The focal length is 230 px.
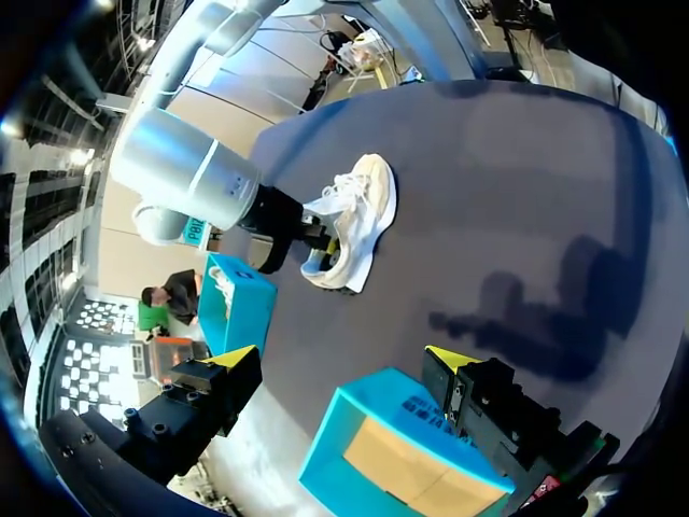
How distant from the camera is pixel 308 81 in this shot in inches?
79.89

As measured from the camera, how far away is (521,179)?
10.54 inches

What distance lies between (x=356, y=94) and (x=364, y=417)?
2364 mm

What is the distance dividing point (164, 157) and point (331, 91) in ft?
8.556

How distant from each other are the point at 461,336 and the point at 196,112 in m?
2.456

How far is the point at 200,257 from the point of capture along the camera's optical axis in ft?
7.749

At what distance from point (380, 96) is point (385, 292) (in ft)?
1.709

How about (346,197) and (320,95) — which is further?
(320,95)

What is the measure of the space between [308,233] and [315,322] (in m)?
0.275

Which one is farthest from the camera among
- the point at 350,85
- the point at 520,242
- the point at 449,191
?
the point at 350,85

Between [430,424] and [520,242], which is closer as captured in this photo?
[430,424]

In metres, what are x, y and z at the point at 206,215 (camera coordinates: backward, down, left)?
(-0.231, -0.057, 0.161)

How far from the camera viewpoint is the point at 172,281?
1728 mm

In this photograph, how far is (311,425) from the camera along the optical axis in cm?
49.1

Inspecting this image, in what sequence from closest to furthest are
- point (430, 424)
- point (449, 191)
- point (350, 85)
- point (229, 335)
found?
1. point (430, 424)
2. point (449, 191)
3. point (229, 335)
4. point (350, 85)

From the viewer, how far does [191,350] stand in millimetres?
3035

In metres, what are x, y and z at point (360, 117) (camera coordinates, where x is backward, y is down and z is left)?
(-0.534, -0.403, -0.049)

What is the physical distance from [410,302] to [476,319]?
0.397ft

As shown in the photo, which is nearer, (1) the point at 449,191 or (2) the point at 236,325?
(1) the point at 449,191

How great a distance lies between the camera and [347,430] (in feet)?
1.148

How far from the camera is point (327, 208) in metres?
0.362

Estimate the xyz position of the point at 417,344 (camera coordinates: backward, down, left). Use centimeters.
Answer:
(-36.1, 13.8, -12.9)

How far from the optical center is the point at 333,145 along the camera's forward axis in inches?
23.17
